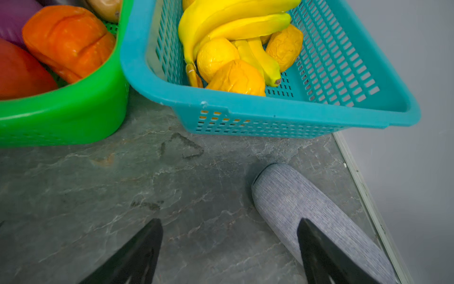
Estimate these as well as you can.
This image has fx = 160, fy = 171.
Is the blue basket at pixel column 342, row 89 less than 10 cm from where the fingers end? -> No
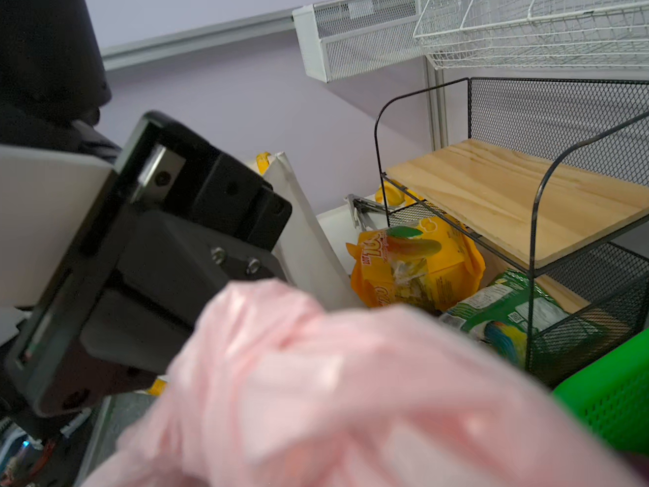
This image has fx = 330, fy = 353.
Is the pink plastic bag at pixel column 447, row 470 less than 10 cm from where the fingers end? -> Yes
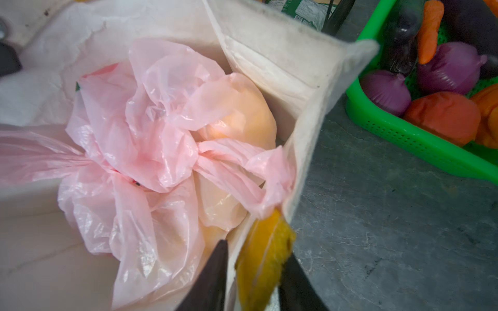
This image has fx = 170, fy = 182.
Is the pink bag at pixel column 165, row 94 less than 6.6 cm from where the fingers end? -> No
